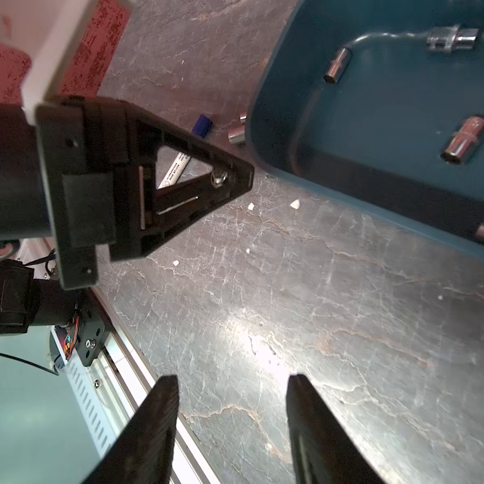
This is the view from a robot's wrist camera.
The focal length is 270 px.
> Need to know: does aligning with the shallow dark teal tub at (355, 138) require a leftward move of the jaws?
no
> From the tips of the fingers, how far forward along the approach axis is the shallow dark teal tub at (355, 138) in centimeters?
18.4
